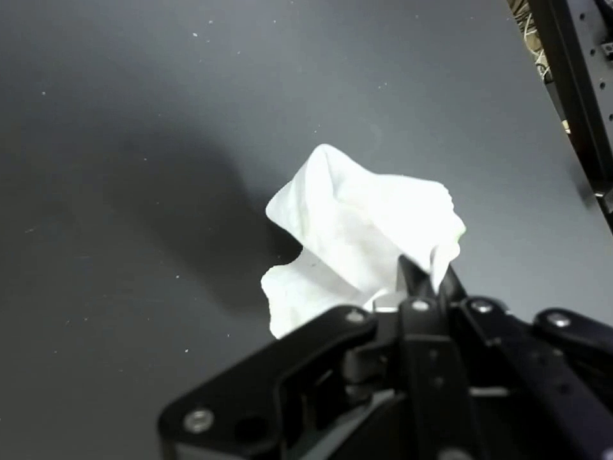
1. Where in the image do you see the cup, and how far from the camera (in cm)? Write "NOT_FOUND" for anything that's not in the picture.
NOT_FOUND
2. Give the pixel coordinates of a white cloth. Write "NOT_FOUND" for anything that's not in the picture.
(363, 218)
3. More than 20 centimetres between the camera and the point at (46, 428)? Reply YES or NO.
YES.
4. How far into the scene is the point at (22, 402), counting from the camera (cm)?
32.2
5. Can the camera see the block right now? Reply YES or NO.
NO.
